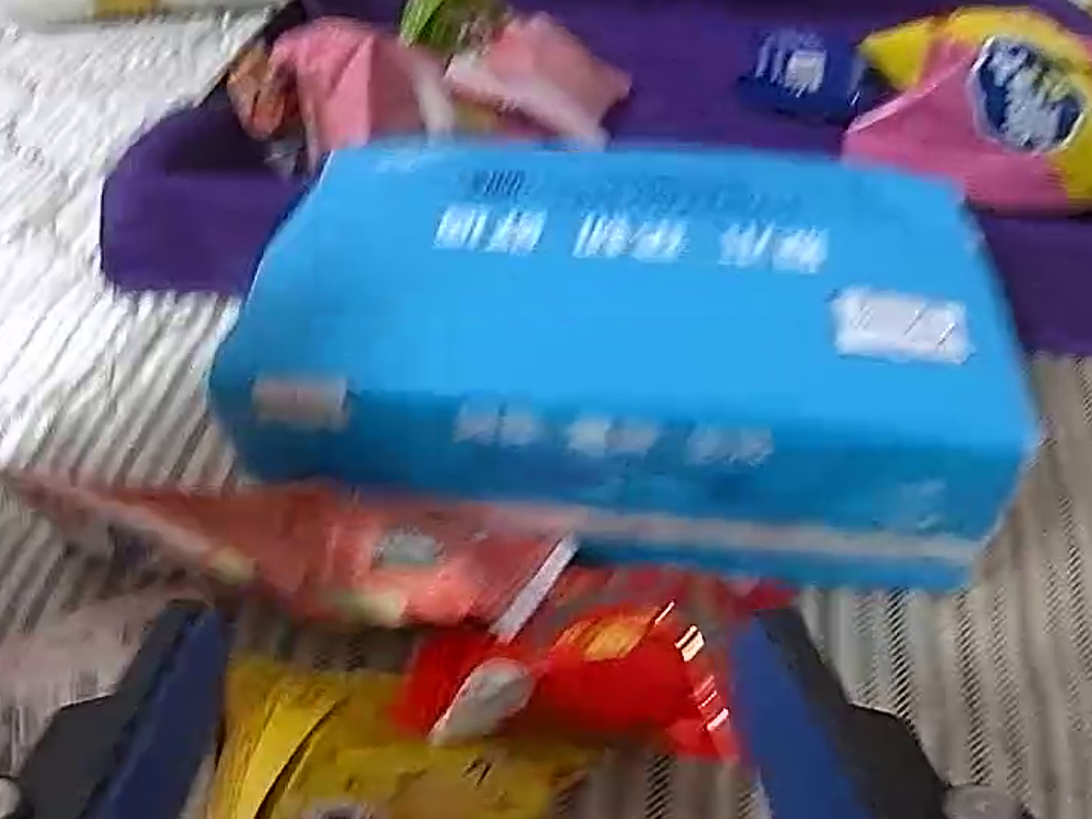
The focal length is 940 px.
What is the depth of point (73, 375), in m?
0.265
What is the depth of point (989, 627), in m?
0.177
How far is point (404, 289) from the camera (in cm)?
18.1
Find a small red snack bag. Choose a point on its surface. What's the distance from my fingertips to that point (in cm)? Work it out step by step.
Where the fingertips would meet: pixel (485, 637), depth ≈ 12.9 cm
Small red snack bag: pixel (614, 658), depth ≈ 15.0 cm
Forward = object depth − fingertip depth = 15.0 − 12.9 = 2.1 cm
Right of the fingertips ≈ 2.2 cm
Down from the fingertips ≈ 1.0 cm
Total distance = √(forward² + right² + down²) = √(2.1² + 2.2² + 1.0²) = 3.2 cm
